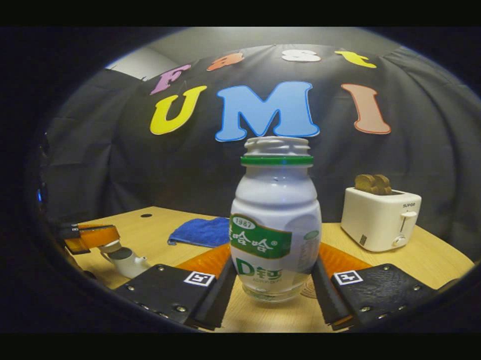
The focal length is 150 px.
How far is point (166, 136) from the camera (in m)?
0.52
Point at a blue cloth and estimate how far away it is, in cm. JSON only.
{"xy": [204, 233], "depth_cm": 35.9}
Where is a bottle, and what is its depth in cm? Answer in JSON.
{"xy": [275, 216], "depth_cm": 7.5}
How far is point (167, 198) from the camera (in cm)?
60.4
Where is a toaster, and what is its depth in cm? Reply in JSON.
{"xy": [380, 215], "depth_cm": 23.3}
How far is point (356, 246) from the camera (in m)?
0.30
